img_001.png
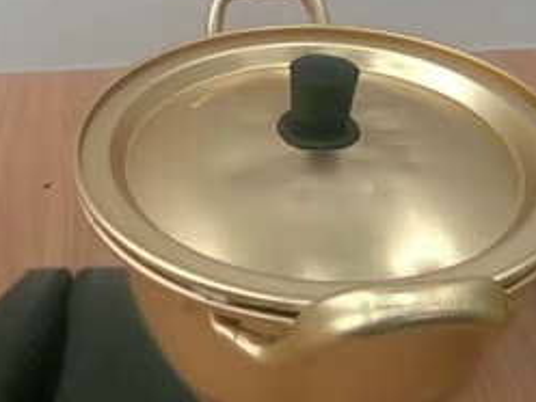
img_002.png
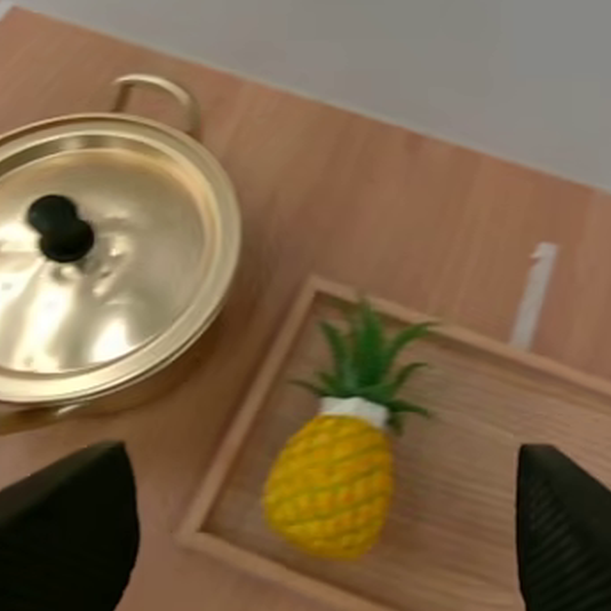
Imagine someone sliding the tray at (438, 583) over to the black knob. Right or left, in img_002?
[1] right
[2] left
[2] left
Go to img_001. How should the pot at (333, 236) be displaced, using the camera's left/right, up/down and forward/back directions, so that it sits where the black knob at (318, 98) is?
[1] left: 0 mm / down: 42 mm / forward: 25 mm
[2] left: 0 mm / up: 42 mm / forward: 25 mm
[2] left: 0 mm / up: 42 mm / forward: 25 mm
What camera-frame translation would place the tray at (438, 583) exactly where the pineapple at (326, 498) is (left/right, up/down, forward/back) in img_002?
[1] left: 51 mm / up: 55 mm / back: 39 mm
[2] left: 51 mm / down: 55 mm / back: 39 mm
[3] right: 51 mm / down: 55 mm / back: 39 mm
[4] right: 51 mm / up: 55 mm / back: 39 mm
[1] left: 51 mm / up: 55 mm / back: 39 mm
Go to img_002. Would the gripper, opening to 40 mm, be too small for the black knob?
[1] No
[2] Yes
[1] No
